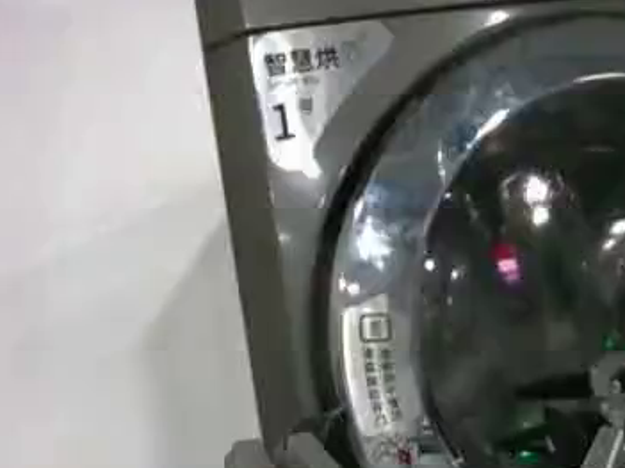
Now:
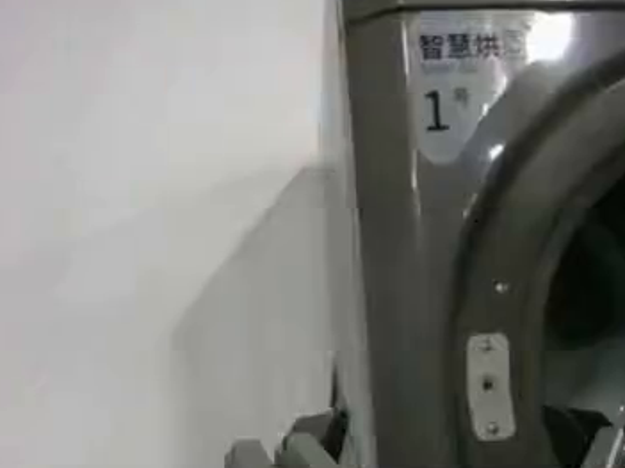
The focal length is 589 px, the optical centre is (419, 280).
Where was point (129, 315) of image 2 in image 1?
[100, 330]
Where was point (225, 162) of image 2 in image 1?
[179, 177]
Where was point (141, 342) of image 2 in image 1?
[114, 354]
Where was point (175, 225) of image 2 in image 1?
[137, 240]
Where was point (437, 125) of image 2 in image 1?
[285, 134]
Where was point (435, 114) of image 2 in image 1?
[283, 125]
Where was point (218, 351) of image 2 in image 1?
[187, 357]
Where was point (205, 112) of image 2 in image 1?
[157, 131]
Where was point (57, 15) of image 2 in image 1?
[9, 50]
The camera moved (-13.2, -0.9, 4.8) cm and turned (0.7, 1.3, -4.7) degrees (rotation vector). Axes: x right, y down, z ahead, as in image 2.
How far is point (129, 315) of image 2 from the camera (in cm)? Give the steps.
Same point in image 1: (100, 330)
Lens distortion: small
With the camera's turn undone = (100, 330) rotated by (-0.7, -1.3, 4.7) degrees = (79, 311)
Parallax in x = 79 − 129 = -50 px
Pixels from centre = 79 − 419 = -340 px
Depth = (focal length × move right − pixels from centre × move ahead) ÷ parallax = (589 × (-13.2) − (-340) × 4.8) ÷ (-50) = (-7774.8 − (-1632)) ÷ (-50) = -6142.8 ÷ (-50) = 122.9 cm
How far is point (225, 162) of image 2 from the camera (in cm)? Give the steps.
Same point in image 1: (179, 177)
Lens distortion: small
With the camera's turn undone = (179, 177) rotated by (-0.7, -1.3, 4.7) degrees = (173, 163)
Parallax in x = 173 − 225 = -52 px
Pixels from centre = 173 − 419 = -246 px
Depth = (focal length × move right − pixels from centre × move ahead) ÷ parallax = (589 × (-13.2) − (-246) × 4.8) ÷ (-52) = (-7774.8 − (-1180.8)) ÷ (-52) = -6594 ÷ (-52) = 126.8 cm
